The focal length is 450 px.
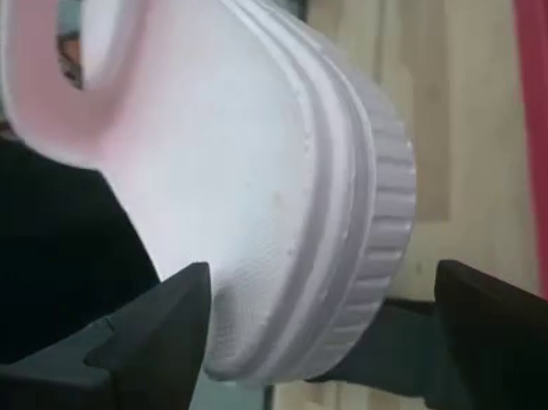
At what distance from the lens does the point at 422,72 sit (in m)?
0.546

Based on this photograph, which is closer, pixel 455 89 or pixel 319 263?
pixel 319 263

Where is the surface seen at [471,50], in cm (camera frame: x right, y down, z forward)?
(22.5, -17.6, 50.5)

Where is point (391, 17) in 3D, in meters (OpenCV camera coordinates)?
(0.160, -0.256, 0.604)

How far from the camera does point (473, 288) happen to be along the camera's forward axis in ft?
0.287

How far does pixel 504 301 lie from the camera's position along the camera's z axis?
0.080 m

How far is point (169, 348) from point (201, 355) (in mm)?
22

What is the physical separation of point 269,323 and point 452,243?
0.409 metres

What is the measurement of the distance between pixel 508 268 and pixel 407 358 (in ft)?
0.420

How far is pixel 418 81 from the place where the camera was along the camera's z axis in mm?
548

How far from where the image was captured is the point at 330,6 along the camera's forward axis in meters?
0.697

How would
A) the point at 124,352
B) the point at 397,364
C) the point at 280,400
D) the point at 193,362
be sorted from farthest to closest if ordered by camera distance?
1. the point at 280,400
2. the point at 397,364
3. the point at 193,362
4. the point at 124,352

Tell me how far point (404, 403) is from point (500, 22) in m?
0.424

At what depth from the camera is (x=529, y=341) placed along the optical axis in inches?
2.81

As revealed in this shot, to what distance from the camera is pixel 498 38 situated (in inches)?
19.07

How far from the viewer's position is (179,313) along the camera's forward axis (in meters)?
0.082

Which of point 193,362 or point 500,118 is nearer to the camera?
point 193,362

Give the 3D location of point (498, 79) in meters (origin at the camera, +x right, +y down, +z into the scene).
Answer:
(0.240, -0.134, 0.472)

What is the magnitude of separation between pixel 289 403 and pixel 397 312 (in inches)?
8.69

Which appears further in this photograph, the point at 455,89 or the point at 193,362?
the point at 455,89

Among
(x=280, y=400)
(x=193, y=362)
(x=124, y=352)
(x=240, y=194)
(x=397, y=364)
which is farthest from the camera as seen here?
(x=280, y=400)

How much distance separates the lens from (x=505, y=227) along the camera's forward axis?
16.95 inches

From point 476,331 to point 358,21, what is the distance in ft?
2.088
